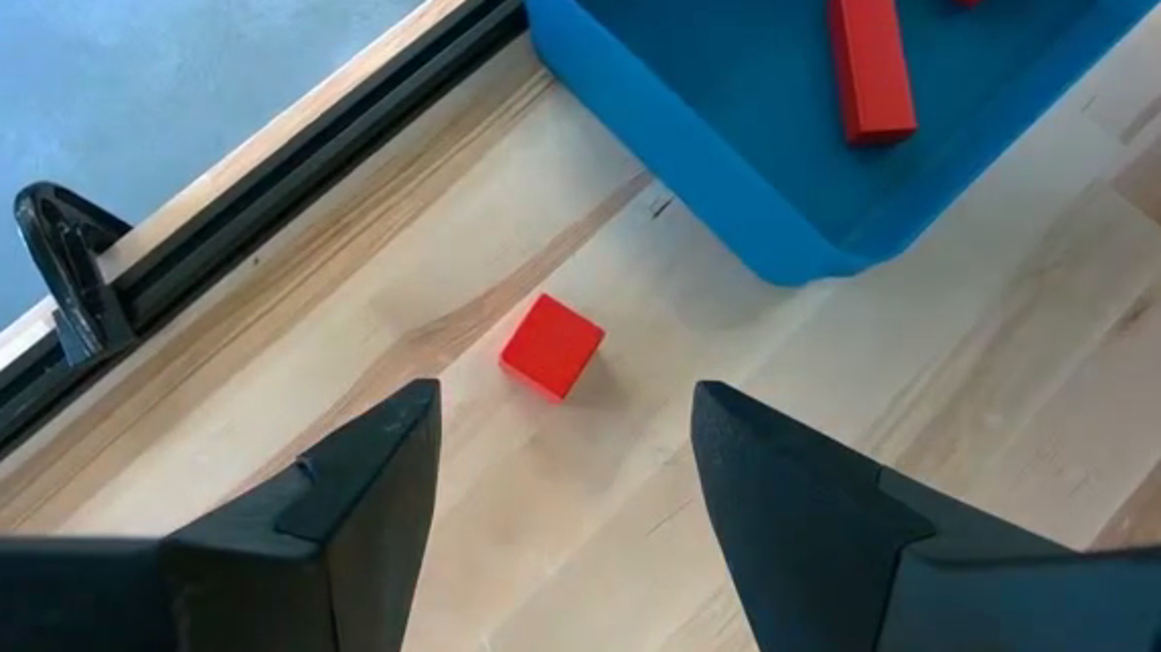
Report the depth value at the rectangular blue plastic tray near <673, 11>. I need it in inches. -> 12.2 in
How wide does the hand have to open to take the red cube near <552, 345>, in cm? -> 2.8 cm
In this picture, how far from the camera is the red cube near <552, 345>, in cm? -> 24.3 cm
